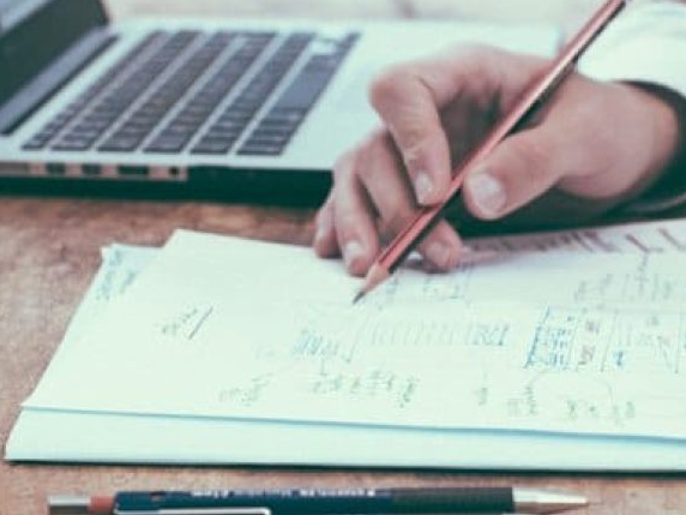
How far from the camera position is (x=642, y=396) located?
0.55m

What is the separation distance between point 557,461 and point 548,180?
23 cm

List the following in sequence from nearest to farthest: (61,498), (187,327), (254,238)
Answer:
(61,498) < (187,327) < (254,238)

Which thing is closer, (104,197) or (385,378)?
(385,378)

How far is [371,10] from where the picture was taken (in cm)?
125

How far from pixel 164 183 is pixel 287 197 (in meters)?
0.07

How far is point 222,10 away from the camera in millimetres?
1252

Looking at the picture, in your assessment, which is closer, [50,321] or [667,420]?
[667,420]

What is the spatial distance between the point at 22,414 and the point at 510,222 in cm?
30

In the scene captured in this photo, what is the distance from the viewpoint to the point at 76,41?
3.43 ft

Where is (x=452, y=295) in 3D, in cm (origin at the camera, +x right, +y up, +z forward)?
(5, -2, 65)

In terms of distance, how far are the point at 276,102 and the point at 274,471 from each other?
420 millimetres

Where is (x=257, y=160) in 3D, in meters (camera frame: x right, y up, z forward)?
(-0.05, 0.05, 0.81)

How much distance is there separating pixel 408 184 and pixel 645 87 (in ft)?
0.60

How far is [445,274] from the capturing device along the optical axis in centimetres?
68

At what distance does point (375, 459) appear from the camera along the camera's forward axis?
519 mm

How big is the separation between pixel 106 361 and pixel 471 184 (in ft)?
0.66

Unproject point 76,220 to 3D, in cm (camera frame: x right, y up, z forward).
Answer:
(-15, 2, 79)

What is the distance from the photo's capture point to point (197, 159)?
2.66 feet

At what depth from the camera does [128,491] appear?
1.64 feet

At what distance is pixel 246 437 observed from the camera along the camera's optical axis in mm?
532

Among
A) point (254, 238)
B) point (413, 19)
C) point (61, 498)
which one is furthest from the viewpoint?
point (413, 19)

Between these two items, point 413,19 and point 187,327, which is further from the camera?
point 413,19
